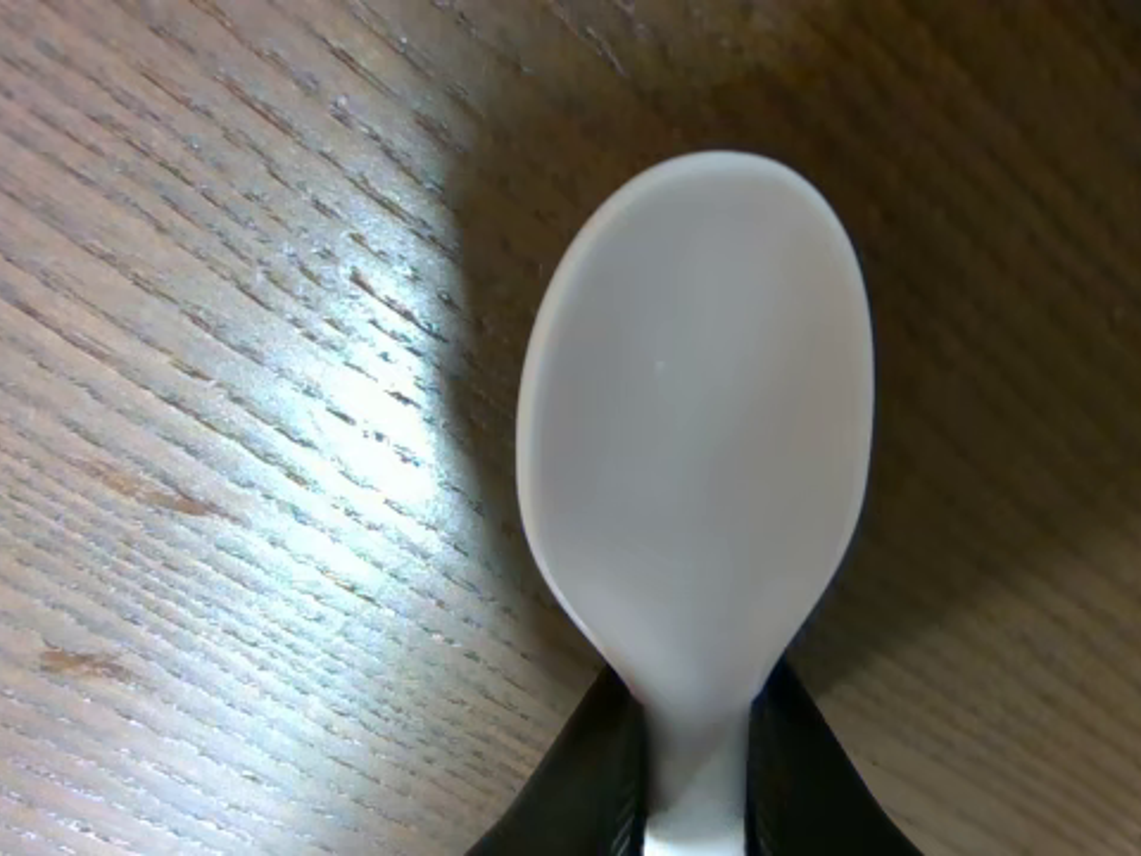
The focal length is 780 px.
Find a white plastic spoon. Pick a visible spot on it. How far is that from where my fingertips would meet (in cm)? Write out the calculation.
Where the fingertips would meet: pixel (671, 702), depth ≈ 9.5 cm
White plastic spoon: pixel (697, 429), depth ≈ 7.2 cm
Forward = object depth - fingertip depth = 7.2 - 9.5 = -2.3 cm
Right of the fingertips ≈ 0.3 cm
Down from the fingertips ≈ -3.4 cm
Total distance = √(forward² + right² + down²) = √((-2.3)² + 0.3² + (-3.4)²) = 4.1 cm
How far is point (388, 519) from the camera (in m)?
0.084
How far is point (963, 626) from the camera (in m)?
0.093
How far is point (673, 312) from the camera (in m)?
0.067
